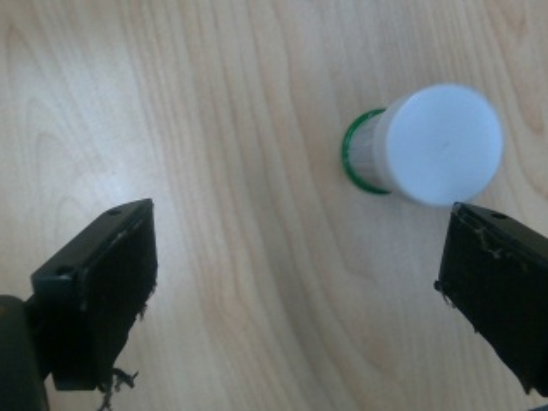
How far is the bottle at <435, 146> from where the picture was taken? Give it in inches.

4.8 inches

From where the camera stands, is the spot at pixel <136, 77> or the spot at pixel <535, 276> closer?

the spot at pixel <535, 276>

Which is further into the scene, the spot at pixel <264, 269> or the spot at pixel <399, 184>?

the spot at pixel <264, 269>

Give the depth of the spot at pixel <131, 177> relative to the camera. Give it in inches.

6.5 inches

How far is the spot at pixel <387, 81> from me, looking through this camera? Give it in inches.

6.8 inches

